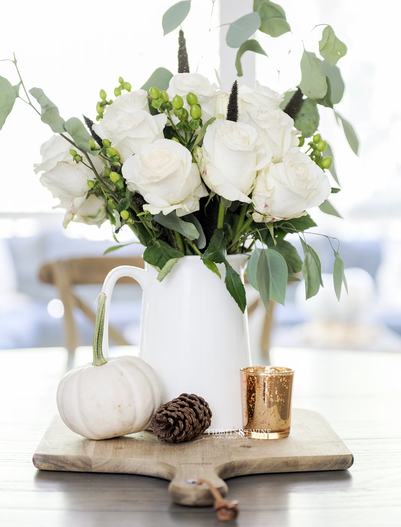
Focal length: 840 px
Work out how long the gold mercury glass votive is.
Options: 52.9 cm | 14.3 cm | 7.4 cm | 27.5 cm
7.4 cm
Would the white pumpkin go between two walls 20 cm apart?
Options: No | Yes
Yes
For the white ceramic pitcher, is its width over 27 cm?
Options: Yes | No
No
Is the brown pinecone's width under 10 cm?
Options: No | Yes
Yes
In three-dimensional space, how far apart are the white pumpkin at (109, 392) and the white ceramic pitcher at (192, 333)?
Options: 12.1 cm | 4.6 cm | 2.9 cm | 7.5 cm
12.1 cm
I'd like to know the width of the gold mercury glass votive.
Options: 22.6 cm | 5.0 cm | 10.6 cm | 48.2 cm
5.0 cm
